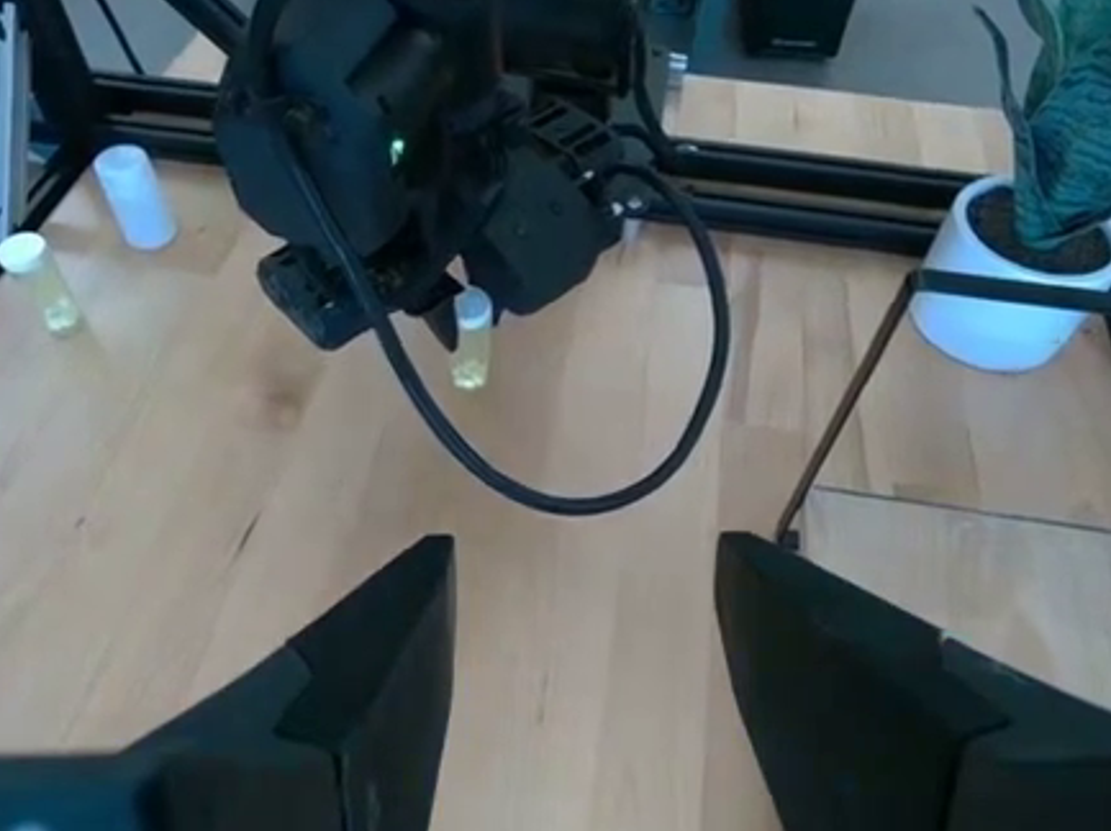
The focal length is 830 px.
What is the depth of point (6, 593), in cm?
41.1
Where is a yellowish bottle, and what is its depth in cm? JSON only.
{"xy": [26, 260], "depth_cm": 46.9}
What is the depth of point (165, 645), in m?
0.396
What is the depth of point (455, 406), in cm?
48.3
